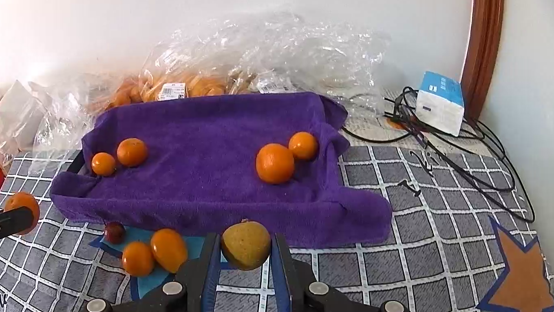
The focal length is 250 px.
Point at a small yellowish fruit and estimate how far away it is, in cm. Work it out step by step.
Position in the image: (245, 245)
Endpoints: (224, 256), (270, 235)
Apparent span = √((270 − 224)² + (256 − 235)²) = 51 px
Physical span ≈ 2.3 cm
Distance from the camera = focal length × physical span ÷ apparent span = 250 × 2.3 ÷ 51 = 11.3 cm
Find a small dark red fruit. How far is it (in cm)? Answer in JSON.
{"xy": [114, 232], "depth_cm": 22.7}
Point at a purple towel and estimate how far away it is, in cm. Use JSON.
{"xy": [207, 127], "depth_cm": 35.8}
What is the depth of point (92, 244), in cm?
23.3
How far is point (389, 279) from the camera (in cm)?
17.9
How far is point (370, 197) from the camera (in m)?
0.21
